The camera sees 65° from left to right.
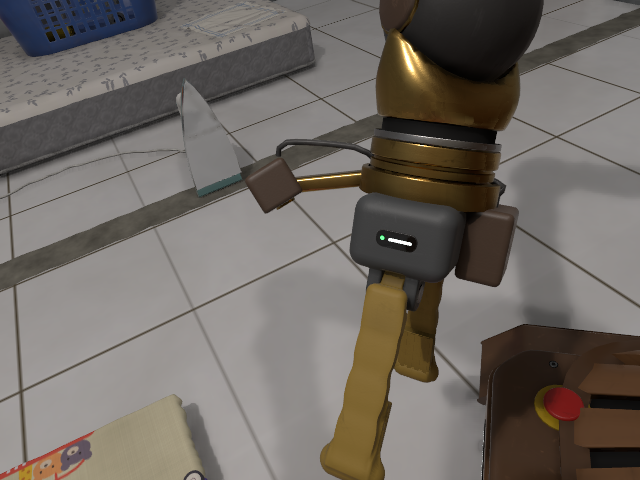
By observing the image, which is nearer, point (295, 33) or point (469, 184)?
point (469, 184)

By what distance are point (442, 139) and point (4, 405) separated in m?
0.866

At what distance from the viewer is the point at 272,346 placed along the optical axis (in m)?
0.811

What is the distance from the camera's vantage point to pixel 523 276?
846 millimetres

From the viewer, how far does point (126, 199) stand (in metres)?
1.226

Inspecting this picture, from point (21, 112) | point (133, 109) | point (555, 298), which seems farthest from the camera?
point (133, 109)

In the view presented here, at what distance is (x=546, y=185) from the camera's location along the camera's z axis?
1.025 m

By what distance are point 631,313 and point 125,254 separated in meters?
0.941

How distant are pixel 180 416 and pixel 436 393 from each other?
1.165ft

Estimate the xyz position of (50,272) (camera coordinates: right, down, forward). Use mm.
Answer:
(-568, 68, 1048)

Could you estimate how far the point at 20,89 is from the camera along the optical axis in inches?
56.97

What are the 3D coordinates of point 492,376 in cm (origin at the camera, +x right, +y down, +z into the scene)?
(17.6, 13.9, 50.8)

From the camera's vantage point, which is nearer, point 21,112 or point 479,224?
point 479,224

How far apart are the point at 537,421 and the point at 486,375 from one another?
161 millimetres

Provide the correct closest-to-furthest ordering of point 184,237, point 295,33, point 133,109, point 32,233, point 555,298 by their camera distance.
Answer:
point 555,298 < point 184,237 < point 32,233 < point 133,109 < point 295,33

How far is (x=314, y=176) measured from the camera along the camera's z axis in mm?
261

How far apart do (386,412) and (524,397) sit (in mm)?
298

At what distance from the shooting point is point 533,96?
1.320 m

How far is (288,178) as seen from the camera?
258mm

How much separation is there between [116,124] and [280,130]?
19.95 inches

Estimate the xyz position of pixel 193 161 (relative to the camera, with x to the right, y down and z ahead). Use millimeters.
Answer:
(-283, -176, 1113)

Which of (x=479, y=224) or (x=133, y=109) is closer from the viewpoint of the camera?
(x=479, y=224)

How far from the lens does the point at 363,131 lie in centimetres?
131.0
